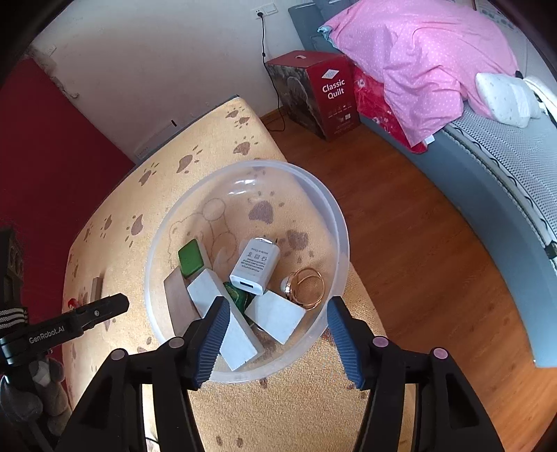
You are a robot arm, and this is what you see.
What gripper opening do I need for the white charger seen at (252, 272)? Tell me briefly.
Roughly 31 millimeters.

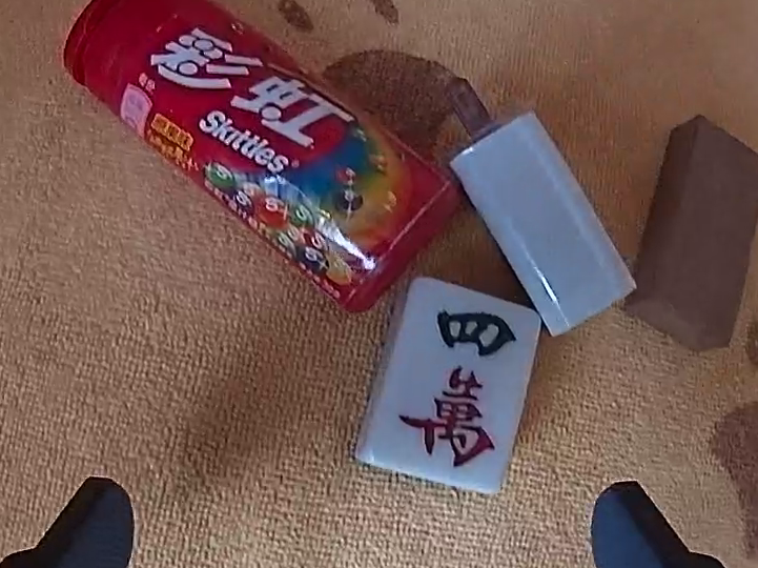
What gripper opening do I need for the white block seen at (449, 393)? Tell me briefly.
Roughly 30 millimeters.

